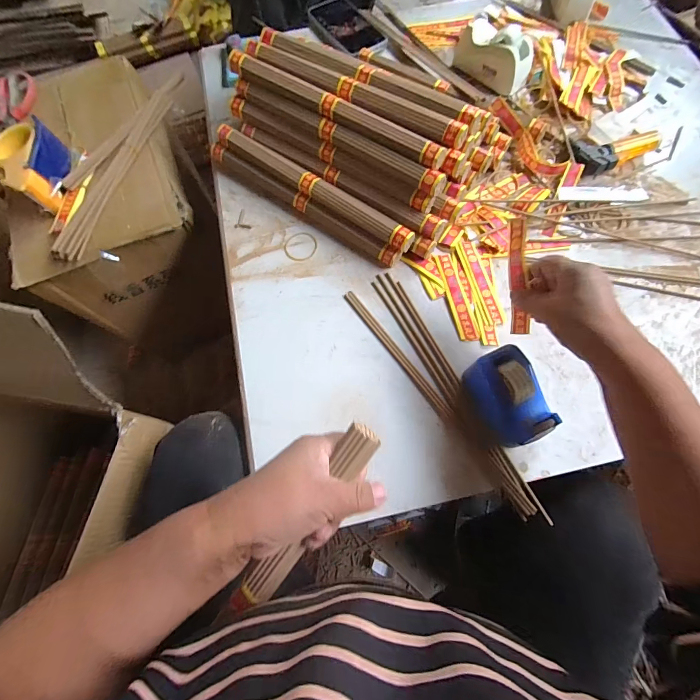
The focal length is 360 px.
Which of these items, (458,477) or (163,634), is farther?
(458,477)

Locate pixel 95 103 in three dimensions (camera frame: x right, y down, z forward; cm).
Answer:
(-45.8, -44.3, 64.5)

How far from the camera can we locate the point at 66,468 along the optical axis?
0.700m

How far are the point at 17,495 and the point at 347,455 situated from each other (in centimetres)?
72.4

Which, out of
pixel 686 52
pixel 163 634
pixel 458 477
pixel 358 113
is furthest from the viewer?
pixel 686 52

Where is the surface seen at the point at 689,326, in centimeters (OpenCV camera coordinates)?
(40.6, -2.8, 42.9)

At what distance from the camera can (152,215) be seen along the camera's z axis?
21.79 inches

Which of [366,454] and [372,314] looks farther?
[372,314]

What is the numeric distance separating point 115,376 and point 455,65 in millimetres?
902

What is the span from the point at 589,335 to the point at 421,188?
0.820 ft

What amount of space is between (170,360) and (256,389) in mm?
481

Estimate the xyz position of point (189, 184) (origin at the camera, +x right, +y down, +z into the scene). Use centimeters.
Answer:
(-33.4, -34.4, 74.7)

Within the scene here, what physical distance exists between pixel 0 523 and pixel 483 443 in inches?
31.58

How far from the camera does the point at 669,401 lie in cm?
25.6

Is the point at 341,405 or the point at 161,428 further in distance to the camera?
the point at 161,428

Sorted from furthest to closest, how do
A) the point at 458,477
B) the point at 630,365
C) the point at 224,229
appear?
the point at 224,229 > the point at 458,477 > the point at 630,365

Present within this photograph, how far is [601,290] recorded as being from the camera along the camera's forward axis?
0.989ft

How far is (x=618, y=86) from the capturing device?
54.8cm

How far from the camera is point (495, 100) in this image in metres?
0.519

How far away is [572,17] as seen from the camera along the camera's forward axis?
0.602 metres

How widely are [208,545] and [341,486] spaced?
0.089 meters

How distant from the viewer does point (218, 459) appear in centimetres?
39.3

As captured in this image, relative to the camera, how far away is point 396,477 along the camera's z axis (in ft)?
1.277
